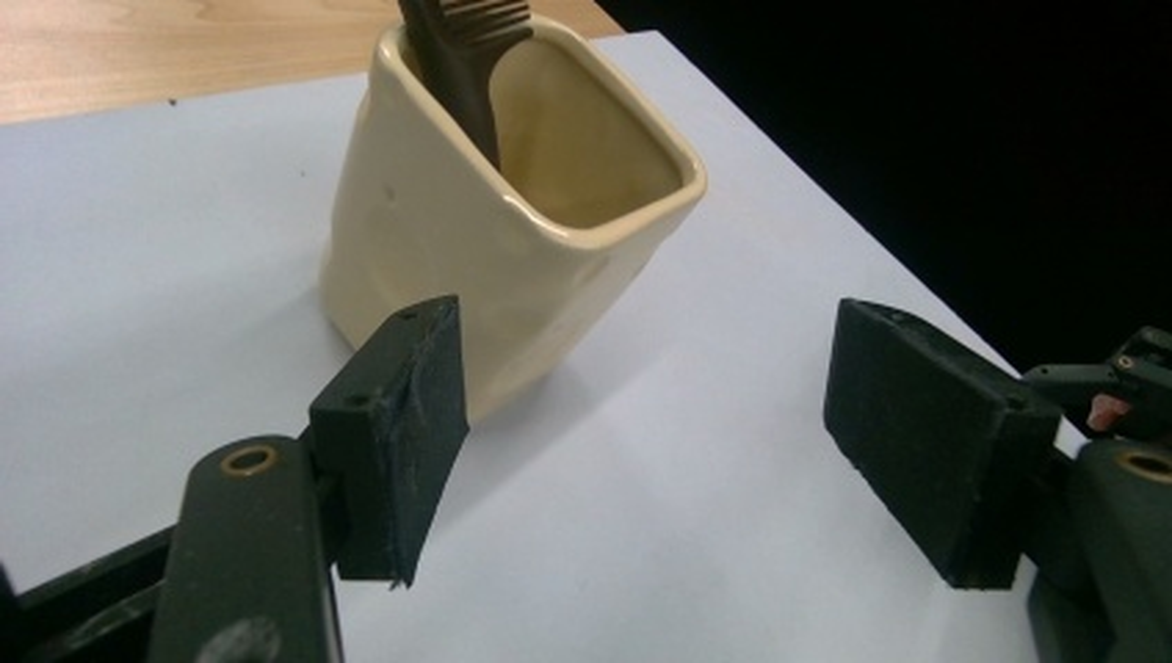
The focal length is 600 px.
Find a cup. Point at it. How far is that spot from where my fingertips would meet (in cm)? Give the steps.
Where the fingertips would meet: at (640, 365), depth ≈ 11.2 cm
Cup: at (532, 238), depth ≈ 13.8 cm
Forward = object depth − fingertip depth = 13.8 − 11.2 = 2.6 cm
Right of the fingertips ≈ -2.2 cm
Down from the fingertips ≈ -2.8 cm
Straight-line distance = √(forward² + right² + down²) = √(2.6² + (-2.2)² + (-2.8)²) = 4.4 cm
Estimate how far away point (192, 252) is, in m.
0.210
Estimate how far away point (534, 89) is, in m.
0.205
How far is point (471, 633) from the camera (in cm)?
18.4
